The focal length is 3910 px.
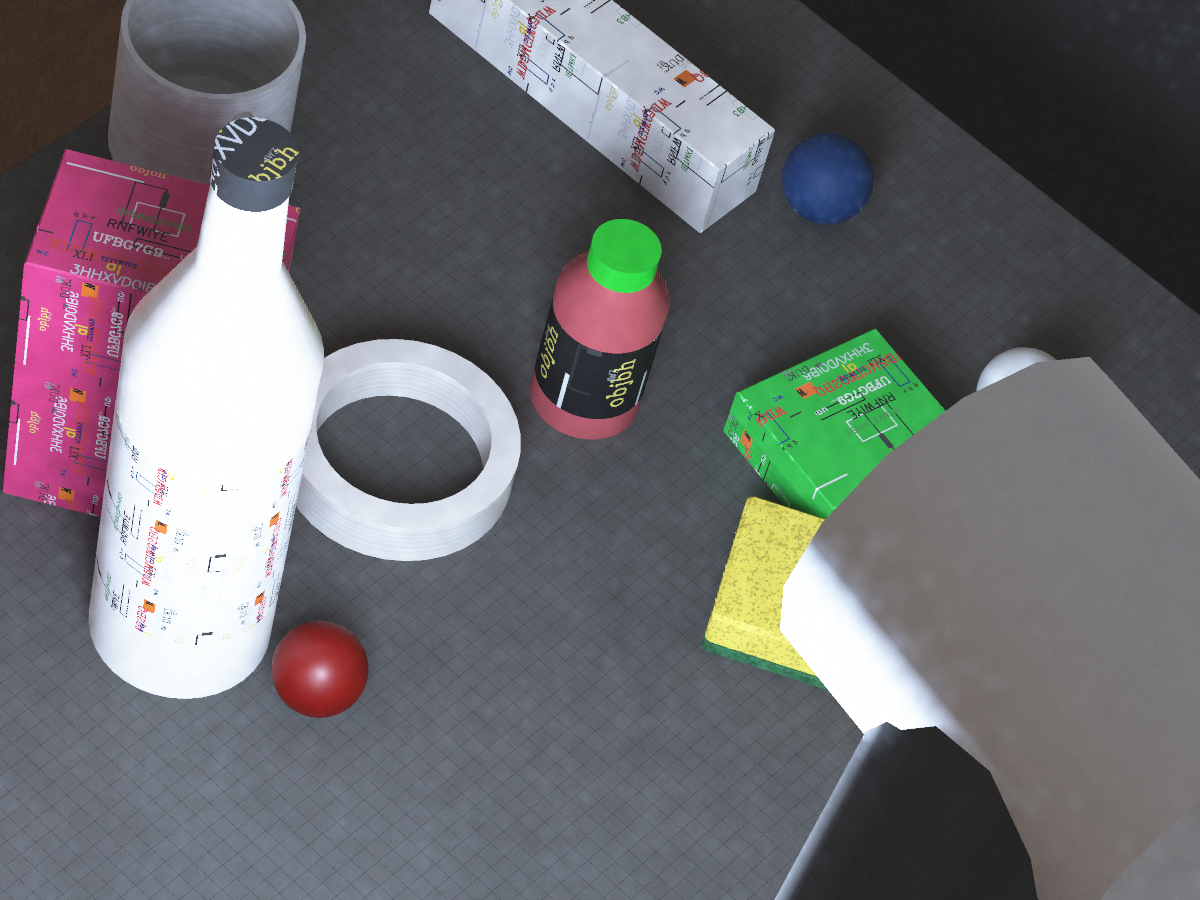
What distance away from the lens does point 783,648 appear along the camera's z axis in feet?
5.41

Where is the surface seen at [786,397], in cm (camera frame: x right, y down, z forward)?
(8.2, -2.3, 171.8)

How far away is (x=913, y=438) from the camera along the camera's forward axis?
0.91 m

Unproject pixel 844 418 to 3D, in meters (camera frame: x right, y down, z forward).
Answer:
(0.108, -0.014, 1.717)

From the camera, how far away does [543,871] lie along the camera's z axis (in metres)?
1.59

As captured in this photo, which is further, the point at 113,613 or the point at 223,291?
the point at 113,613

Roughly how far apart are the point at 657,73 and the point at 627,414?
0.18 metres

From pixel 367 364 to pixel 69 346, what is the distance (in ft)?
0.56

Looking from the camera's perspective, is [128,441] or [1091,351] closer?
[128,441]

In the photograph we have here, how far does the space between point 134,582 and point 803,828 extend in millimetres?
297

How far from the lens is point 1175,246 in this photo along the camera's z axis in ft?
6.88

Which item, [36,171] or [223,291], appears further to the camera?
[36,171]

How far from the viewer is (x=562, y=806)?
1606 mm

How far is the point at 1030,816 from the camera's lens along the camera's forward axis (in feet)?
2.91

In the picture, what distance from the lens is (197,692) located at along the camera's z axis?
1603 mm

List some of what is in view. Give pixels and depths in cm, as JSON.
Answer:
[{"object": "ball", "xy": [320, 669], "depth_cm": 158.2}, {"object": "mug", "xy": [205, 63], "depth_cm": 179.9}]

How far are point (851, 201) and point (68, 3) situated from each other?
0.66 metres

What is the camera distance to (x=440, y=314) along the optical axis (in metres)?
1.75
